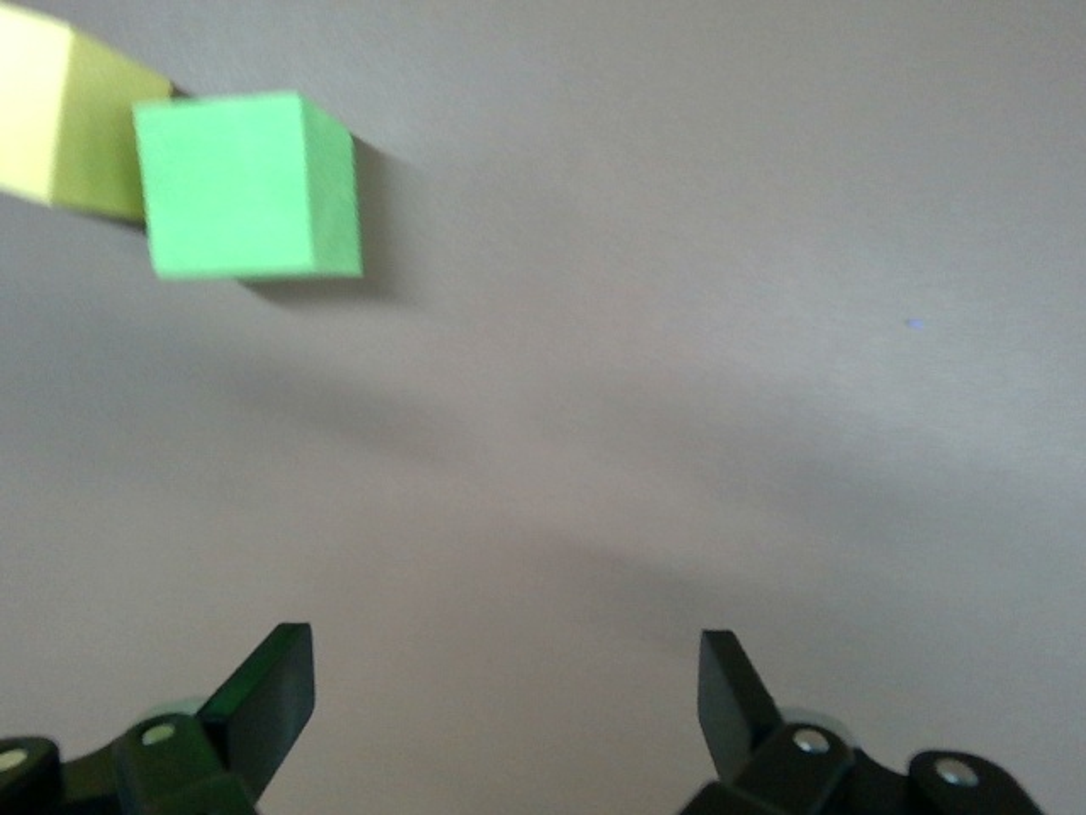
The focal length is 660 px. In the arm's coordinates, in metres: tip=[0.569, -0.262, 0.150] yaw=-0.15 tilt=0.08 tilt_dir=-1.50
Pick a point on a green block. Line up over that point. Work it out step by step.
Green block: pixel (250, 191)
Spot straight below the gripper: (521, 490)
Offset right in the picture: about -0.093 m
Offset up in the picture: about 0.131 m
Picture right, in the arm's axes = (cos(yaw), sin(yaw)) = (cos(-0.15), sin(-0.15)) = (0.989, -0.149)
Picture up, in the arm's axes = (-sin(yaw), cos(yaw)) = (0.149, 0.989)
Move = offset right * picture right + offset up * picture up = -0.093 * (0.989, -0.149) + 0.131 * (0.149, 0.989) = (-0.072, 0.143) m
Target = tip + move = (0.569, -0.262) + (-0.072, 0.143) = (0.497, -0.119) m
Distance to move = sqrt((-0.072)^2 + 0.143^2) = 0.160 m
Already lined up (within 0.02 m)? 0.160 >= 0.02, so no
